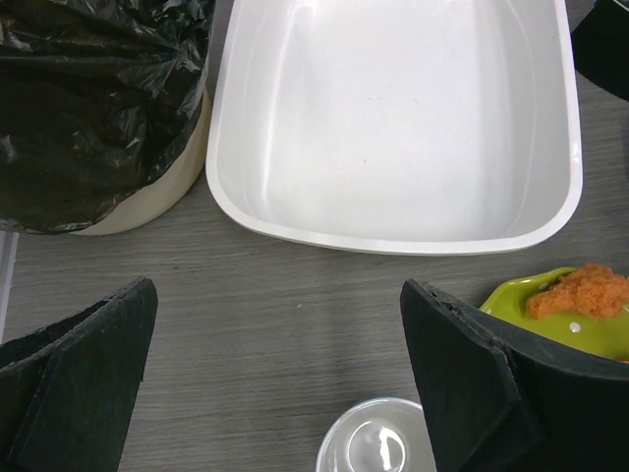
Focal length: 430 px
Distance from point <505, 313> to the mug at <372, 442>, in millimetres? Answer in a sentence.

The Euclidean distance from the mug at <372, 442> to point <505, 313> measures 144 millimetres.

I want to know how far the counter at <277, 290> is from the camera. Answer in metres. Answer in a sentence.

The distance between the lens and the counter at <277, 290> is 0.367 metres.

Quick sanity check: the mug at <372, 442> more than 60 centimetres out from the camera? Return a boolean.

false

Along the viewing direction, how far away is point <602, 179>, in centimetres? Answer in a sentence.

Relative to the camera, point <602, 179> sits at a depth of 38.8 centimetres.

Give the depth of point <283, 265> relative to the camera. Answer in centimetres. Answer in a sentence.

Point <283, 265> sits 37.4 centimetres from the camera.

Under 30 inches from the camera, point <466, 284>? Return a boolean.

true

